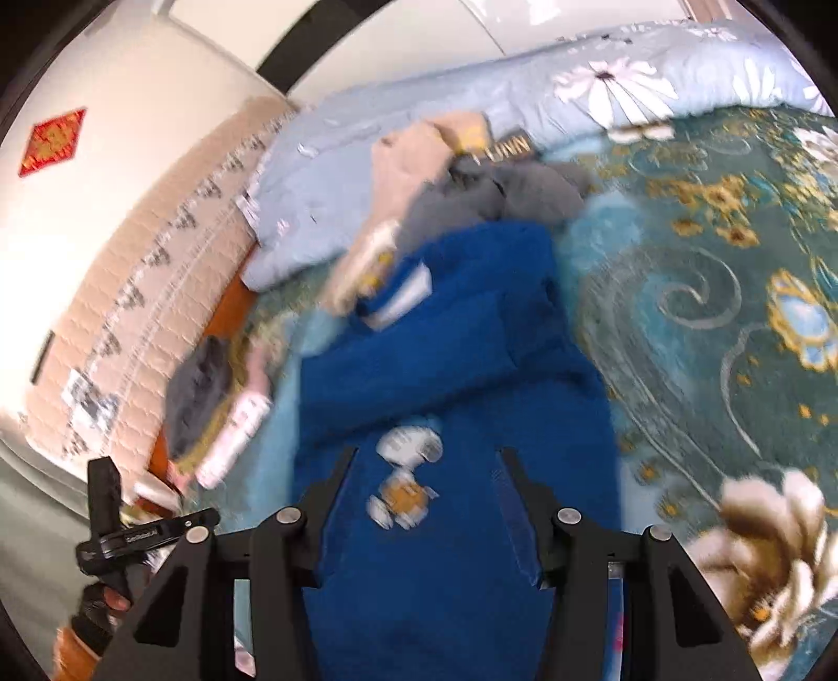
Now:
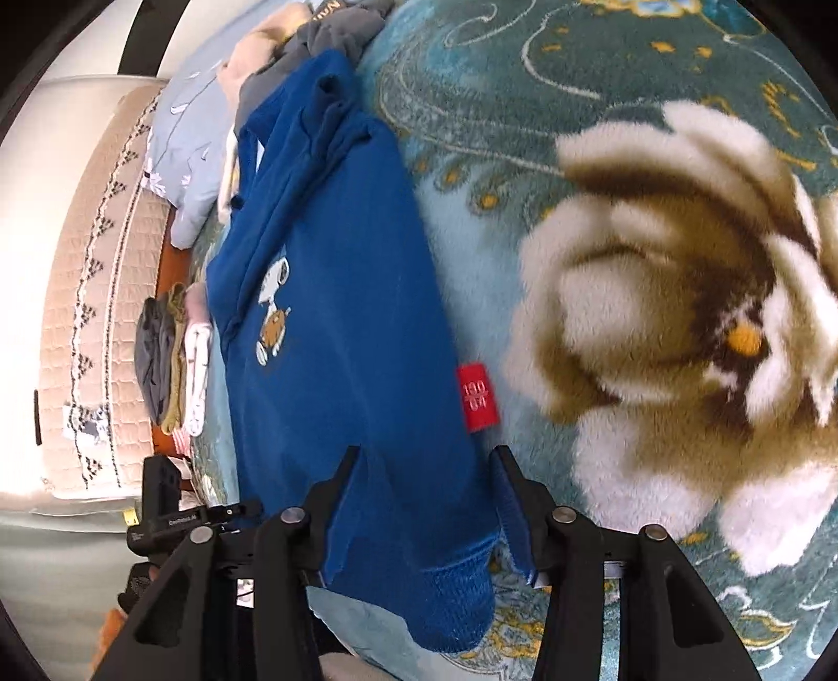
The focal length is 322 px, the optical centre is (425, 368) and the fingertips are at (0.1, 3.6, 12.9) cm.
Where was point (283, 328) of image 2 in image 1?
[424, 509]
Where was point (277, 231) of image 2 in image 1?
[438, 403]
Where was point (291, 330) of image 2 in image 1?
[432, 515]
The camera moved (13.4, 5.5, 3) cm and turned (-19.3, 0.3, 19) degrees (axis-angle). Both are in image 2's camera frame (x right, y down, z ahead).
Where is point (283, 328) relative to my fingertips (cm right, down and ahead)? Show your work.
Same point in image 1: (424, 509)
Lens distortion: too large to triangulate
Depth by eye ≈ 23.4 cm
Right of the camera ≈ -11.1 cm
Down from the camera ≈ -3.2 cm
Offset = (right, down, depth) - fingertips = (-11.1, -3.2, 23.4) - (0.1, 3.6, 12.9) = (-11.2, -6.8, 10.5) cm
Between the fingers? no
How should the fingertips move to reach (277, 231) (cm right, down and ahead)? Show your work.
Same point in image 1: (438, 403)
Lens distortion: too large to triangulate
Depth by eye ≈ 23.8 cm
Right of the camera ≈ -12.8 cm
Down from the camera ≈ -11.9 cm
Offset = (right, down, depth) - fingertips = (-12.8, -11.9, 23.8) - (0.1, 3.6, 12.9) = (-12.9, -15.5, 10.9) cm
Between the fingers? no
